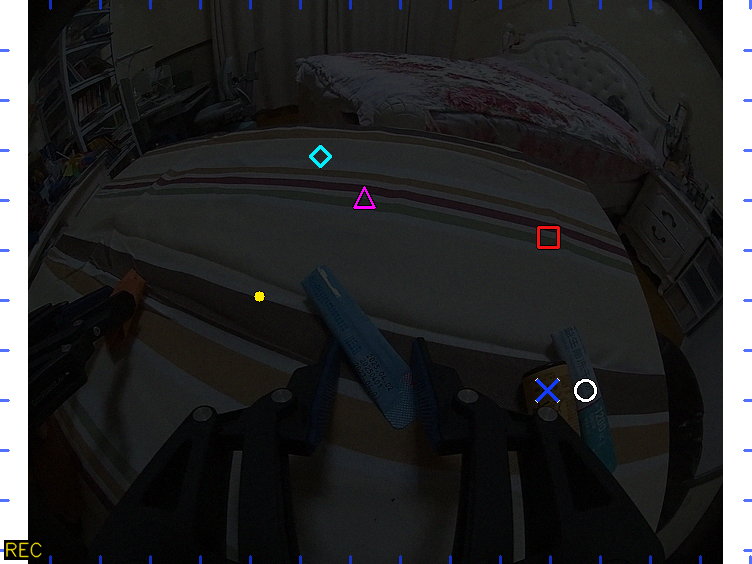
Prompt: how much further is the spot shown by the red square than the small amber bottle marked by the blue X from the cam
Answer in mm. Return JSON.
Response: {"answer_mm": 87}

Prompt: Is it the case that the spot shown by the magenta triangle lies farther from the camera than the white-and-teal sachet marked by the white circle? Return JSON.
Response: {"answer": true}

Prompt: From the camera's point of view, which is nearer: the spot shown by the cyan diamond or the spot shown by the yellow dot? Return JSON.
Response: {"answer": "spot shown by the yellow dot"}

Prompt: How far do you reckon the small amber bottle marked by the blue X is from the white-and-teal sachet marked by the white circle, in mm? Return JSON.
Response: {"answer_mm": 35}

